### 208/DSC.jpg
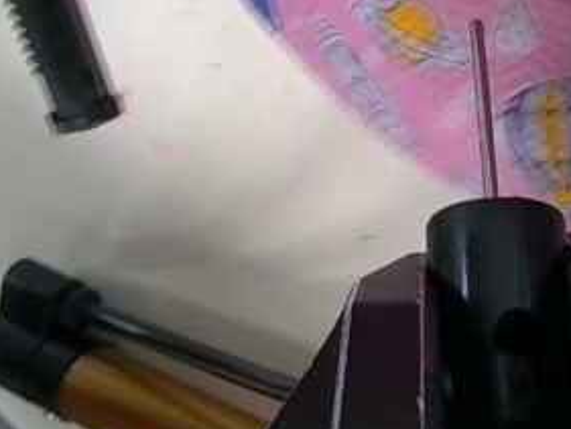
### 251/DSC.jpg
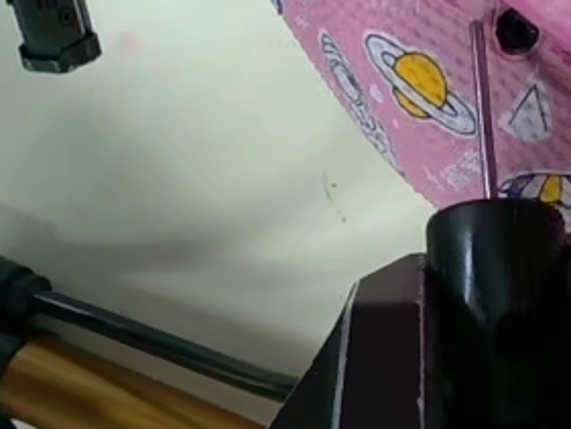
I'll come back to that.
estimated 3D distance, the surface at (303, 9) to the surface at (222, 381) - 0.158 m
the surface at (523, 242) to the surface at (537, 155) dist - 0.035 m
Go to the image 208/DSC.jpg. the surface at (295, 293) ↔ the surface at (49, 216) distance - 0.104 m
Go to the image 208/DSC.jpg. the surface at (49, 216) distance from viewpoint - 0.312 m
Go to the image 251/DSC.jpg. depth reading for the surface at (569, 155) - 0.115 m
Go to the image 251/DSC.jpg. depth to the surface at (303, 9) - 0.138 m
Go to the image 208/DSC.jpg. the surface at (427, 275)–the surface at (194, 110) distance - 0.196 m
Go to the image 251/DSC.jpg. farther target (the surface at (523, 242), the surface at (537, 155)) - The surface at (537, 155)
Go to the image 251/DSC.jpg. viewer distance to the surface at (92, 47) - 0.162 m
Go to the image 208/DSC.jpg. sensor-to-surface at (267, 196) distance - 0.268 m
